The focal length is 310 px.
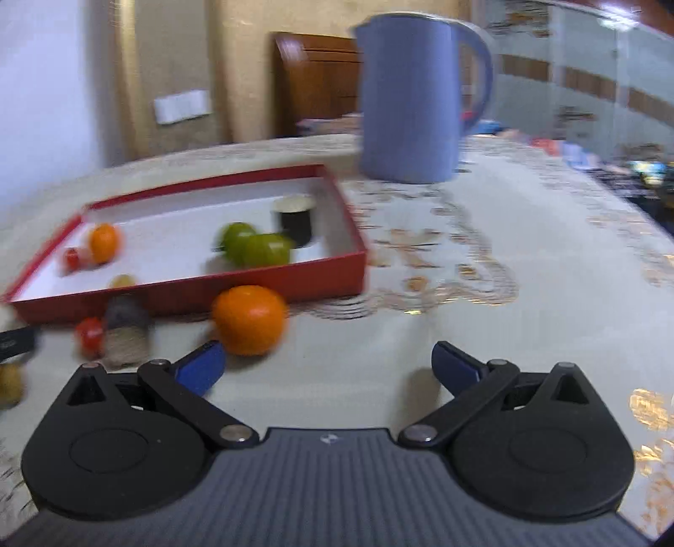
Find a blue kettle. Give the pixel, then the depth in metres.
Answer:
[415,96], 0.338 metres

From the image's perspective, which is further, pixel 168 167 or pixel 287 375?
pixel 168 167

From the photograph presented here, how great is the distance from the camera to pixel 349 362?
0.17m

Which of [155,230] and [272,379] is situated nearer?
[272,379]

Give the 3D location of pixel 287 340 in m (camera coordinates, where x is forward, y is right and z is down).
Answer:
(0.183, -0.025, 0.044)

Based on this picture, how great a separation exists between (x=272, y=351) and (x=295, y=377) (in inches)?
0.94

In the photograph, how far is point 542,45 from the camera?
201.0cm

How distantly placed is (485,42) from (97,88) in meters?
1.08

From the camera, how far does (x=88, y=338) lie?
15.8 centimetres

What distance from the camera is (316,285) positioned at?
0.20m

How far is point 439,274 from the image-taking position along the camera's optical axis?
0.743 feet

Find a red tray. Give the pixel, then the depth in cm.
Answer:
[184, 295], 18.7 cm

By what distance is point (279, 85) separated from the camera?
1.13 metres

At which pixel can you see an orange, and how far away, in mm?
(250, 319), 155 mm

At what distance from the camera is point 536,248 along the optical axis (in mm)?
252

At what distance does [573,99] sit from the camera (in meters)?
2.08

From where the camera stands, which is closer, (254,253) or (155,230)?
(254,253)

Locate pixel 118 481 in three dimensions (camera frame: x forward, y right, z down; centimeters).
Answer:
(3.6, -3.7, 3.7)

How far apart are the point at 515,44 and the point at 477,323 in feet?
12.00

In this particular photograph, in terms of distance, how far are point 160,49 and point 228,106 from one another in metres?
0.35
